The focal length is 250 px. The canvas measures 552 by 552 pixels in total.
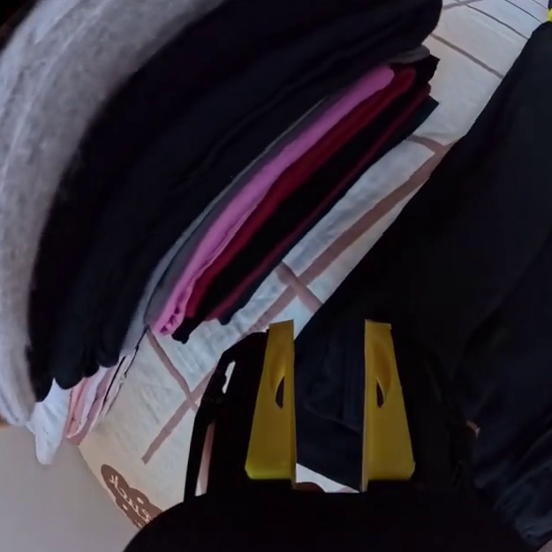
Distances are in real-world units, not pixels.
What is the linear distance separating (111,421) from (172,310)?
1.456ft

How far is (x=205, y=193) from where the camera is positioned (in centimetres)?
12.3

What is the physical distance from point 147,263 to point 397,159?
275mm

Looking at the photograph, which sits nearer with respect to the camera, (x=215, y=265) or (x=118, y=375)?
(x=215, y=265)

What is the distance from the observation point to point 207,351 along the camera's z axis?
0.34m

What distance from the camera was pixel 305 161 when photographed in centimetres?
17.3

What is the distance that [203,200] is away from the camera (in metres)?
0.13

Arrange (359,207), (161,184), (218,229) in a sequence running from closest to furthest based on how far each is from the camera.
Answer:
(161,184), (218,229), (359,207)

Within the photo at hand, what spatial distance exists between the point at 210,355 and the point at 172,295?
19.1 centimetres

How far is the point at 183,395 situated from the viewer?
348mm

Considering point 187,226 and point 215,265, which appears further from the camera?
point 215,265

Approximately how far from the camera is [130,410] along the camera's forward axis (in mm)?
391

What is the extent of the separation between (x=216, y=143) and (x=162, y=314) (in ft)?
0.43

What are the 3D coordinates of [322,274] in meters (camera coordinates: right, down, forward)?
(0.052, -0.003, 0.276)

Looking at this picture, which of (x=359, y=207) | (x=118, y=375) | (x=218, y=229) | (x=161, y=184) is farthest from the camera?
(x=118, y=375)

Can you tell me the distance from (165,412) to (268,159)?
407 mm

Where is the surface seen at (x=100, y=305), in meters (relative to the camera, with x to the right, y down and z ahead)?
(-0.103, 0.012, 0.126)

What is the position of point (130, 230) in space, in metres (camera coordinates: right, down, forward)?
(-0.071, -0.025, 0.112)

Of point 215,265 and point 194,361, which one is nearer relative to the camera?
point 215,265

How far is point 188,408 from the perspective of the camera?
0.34 m

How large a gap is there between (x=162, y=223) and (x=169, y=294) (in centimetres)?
6.6

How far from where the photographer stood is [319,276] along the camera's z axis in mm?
277

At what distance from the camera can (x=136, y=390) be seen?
0.39m
